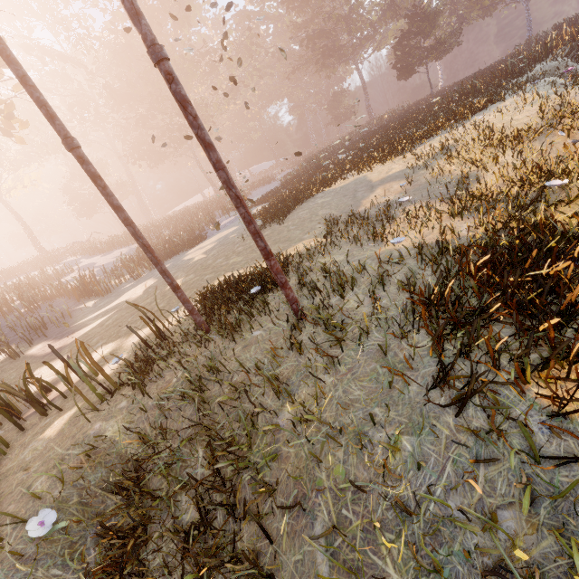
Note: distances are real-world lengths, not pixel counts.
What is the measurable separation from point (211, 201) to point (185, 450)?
44498 mm

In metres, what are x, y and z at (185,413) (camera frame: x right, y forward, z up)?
(-1.46, 4.09, -1.76)

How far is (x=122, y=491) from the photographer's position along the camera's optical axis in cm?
400

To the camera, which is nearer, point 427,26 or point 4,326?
point 4,326

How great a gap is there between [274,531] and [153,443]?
6.69 feet

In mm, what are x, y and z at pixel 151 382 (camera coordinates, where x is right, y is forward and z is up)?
(-2349, 4930, -1579)

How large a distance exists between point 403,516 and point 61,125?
6.16m

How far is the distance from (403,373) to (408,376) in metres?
0.06

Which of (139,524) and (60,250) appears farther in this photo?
(60,250)

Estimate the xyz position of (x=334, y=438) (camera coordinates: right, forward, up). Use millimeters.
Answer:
(423, 2736, -1407)

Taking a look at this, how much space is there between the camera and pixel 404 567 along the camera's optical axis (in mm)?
2004

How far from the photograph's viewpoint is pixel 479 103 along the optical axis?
41.0 feet

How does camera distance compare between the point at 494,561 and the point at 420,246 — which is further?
the point at 420,246

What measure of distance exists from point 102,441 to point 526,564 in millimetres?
4922

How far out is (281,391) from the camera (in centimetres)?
340

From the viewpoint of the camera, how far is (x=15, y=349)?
12.5m

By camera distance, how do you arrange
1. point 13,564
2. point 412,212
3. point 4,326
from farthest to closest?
point 4,326
point 412,212
point 13,564

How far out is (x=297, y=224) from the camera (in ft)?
36.9

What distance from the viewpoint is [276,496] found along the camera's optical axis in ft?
9.56

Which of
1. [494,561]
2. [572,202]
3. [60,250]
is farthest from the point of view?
[60,250]

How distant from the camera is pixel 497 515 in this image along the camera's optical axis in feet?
6.66

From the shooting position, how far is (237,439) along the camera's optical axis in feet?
11.2

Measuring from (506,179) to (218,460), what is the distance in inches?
313
